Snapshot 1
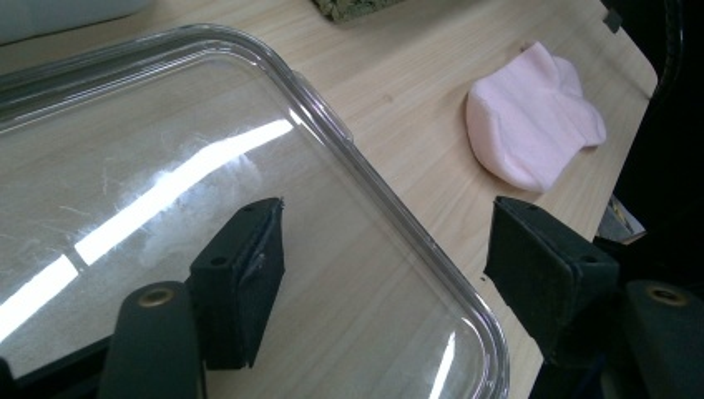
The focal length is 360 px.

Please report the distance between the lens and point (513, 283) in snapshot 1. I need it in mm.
88
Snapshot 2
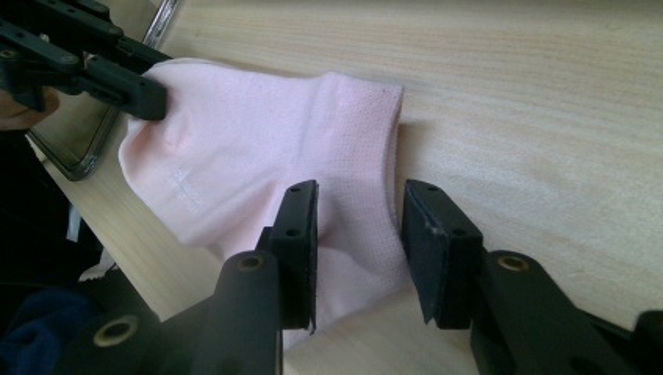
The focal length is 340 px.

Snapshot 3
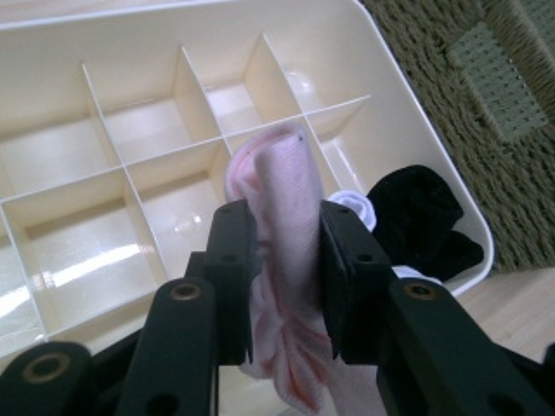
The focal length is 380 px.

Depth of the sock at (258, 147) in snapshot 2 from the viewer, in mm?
155
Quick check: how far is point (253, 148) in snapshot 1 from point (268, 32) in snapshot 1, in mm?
64
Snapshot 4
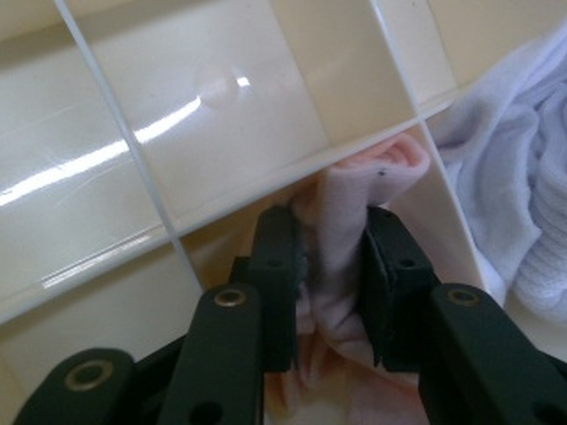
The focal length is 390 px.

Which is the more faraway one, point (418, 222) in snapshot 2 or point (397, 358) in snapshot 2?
point (397, 358) in snapshot 2
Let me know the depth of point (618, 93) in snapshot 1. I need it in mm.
343
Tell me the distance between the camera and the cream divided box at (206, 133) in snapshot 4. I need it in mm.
116
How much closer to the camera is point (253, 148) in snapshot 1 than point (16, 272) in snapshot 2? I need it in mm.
282
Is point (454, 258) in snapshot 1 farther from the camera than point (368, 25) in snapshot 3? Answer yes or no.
No
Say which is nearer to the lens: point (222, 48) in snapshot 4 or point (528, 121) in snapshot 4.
point (528, 121) in snapshot 4
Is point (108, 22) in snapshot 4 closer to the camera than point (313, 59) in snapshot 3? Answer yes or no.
Yes
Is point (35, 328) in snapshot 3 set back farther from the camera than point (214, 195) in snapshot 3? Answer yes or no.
No
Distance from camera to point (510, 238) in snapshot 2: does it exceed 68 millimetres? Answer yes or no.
Yes
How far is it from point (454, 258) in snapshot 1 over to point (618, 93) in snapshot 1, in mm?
296
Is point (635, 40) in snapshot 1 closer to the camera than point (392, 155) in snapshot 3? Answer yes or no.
No
